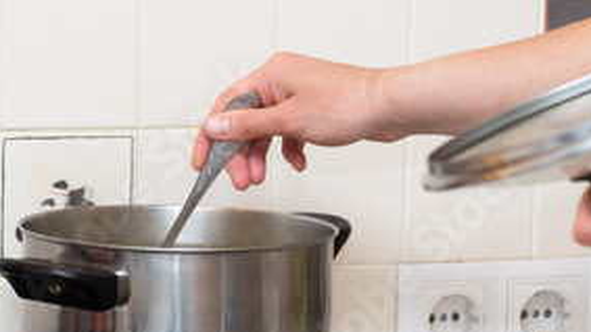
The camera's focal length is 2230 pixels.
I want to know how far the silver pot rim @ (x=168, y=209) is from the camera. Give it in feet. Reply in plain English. The z-distance from the camera to the silver pot rim @ (x=168, y=209) is 5.9 ft.
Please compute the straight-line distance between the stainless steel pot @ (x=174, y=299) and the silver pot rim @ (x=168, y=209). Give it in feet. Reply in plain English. As the crow flies, the stainless steel pot @ (x=174, y=299) to the silver pot rim @ (x=168, y=209) is 0.6 ft.
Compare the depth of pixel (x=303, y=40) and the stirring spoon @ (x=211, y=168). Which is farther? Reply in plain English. In terms of distance to the camera, between pixel (x=303, y=40) and the stirring spoon @ (x=211, y=168) the larger belongs to pixel (x=303, y=40).
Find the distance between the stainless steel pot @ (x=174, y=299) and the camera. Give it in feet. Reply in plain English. From the lens, the stainless steel pot @ (x=174, y=299) is about 5.4 ft away.
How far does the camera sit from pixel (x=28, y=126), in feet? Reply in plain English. The distance from the camera to pixel (x=28, y=126) comes out to 6.1 ft.
